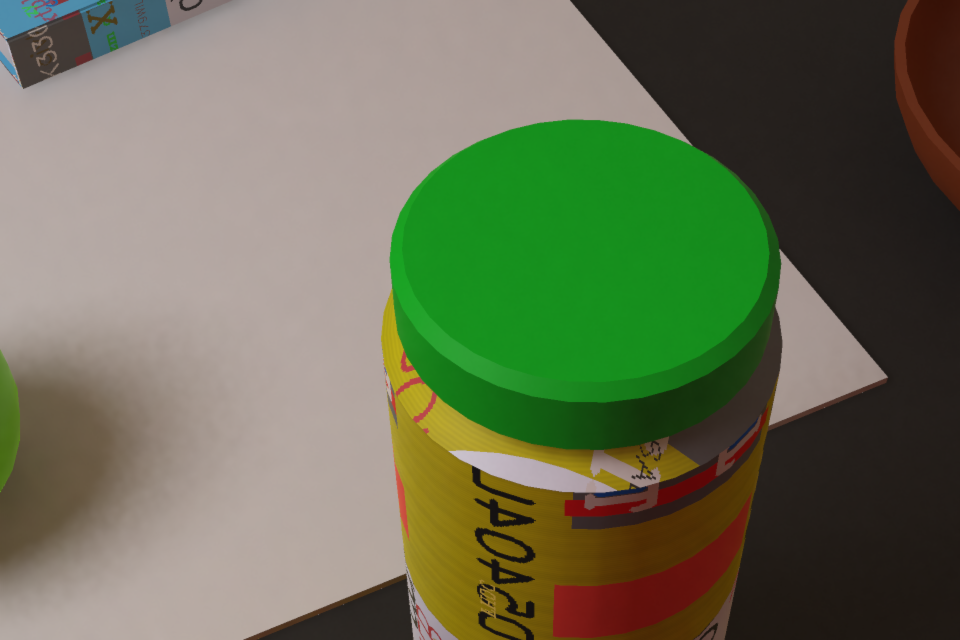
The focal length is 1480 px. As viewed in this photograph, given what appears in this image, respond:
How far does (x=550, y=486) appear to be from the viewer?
216mm

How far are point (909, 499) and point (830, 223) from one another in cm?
9.9

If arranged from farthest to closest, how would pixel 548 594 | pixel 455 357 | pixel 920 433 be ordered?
1. pixel 920 433
2. pixel 548 594
3. pixel 455 357

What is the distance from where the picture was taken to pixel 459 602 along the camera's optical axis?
0.254 metres

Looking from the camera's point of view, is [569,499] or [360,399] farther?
[360,399]

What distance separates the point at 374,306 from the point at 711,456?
210mm

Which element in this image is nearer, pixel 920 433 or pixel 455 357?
pixel 455 357

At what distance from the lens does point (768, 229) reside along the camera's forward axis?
8.80 inches

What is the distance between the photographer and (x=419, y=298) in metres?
0.215

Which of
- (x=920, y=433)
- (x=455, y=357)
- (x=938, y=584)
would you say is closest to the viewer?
(x=455, y=357)

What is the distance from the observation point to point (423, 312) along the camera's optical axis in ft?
0.700

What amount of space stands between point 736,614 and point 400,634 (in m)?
0.080

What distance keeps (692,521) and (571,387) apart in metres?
0.039

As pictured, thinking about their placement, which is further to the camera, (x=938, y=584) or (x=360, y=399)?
(x=360, y=399)

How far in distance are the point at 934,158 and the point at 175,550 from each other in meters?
0.224

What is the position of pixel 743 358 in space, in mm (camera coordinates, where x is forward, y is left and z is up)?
(213, -38, -6)

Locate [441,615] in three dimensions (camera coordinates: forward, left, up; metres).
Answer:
(0.264, 0.007, -0.053)

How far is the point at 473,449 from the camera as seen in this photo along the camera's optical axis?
22.0cm

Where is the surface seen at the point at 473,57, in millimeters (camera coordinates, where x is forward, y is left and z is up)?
(491, 2, 87)

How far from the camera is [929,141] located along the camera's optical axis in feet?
1.304

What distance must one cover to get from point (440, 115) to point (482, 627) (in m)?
0.248

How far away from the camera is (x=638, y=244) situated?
0.726 ft

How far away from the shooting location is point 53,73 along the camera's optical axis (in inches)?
19.21
